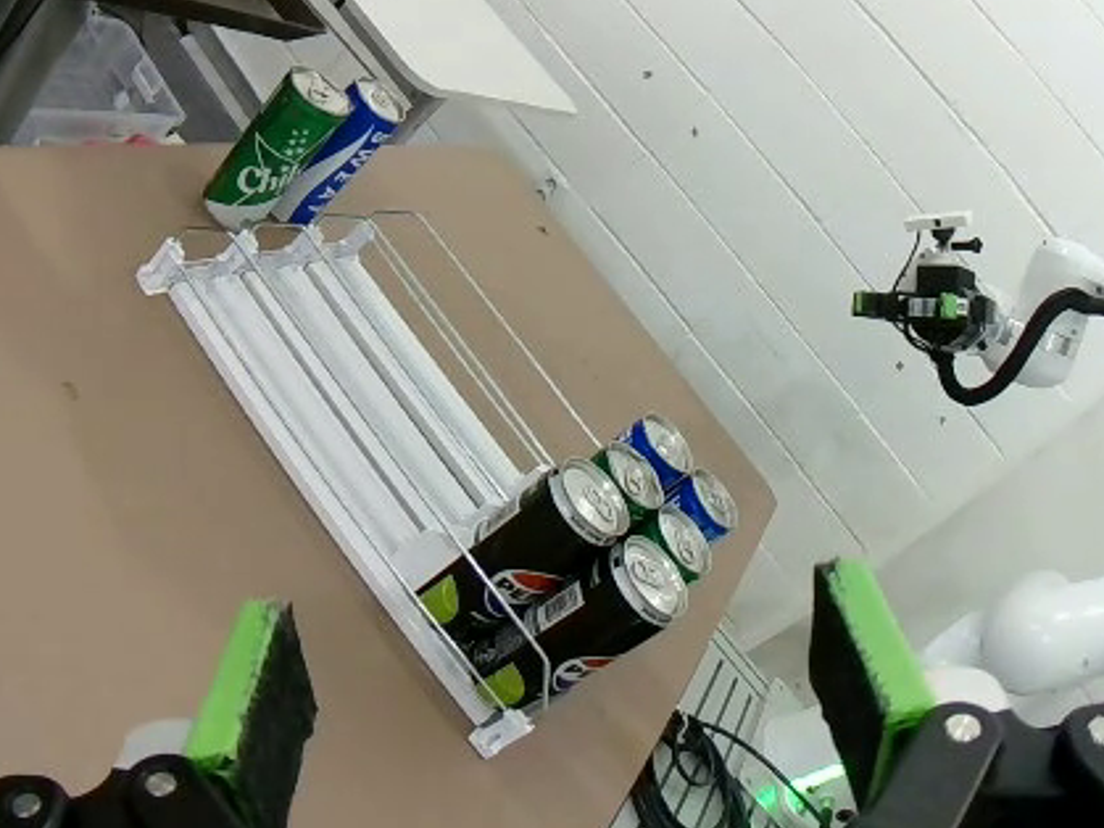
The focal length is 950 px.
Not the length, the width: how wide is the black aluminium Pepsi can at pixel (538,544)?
approximately 5.6 cm
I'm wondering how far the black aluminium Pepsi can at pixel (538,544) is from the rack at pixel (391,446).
approximately 18.3 cm
